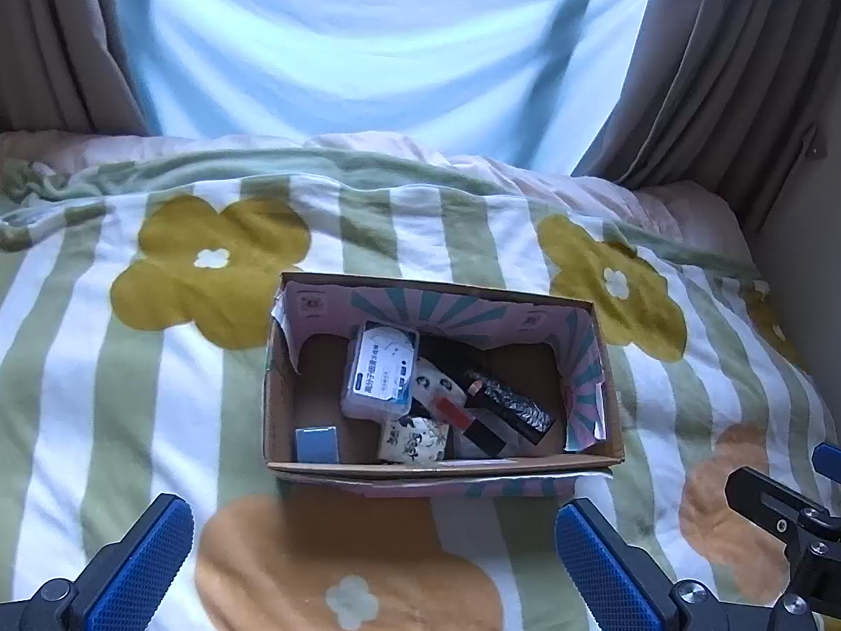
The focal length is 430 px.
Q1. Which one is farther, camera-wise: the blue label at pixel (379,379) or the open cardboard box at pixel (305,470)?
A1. The blue label

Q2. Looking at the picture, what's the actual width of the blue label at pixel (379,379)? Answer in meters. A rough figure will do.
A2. About 0.05 m

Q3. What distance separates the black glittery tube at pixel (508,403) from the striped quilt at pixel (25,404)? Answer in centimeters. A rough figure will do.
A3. About 52 cm

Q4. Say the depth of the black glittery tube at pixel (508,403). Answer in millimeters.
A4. About 410 mm

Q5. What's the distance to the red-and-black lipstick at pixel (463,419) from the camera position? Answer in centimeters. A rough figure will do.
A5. About 40 cm

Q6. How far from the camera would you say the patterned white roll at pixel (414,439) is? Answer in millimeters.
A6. About 410 mm

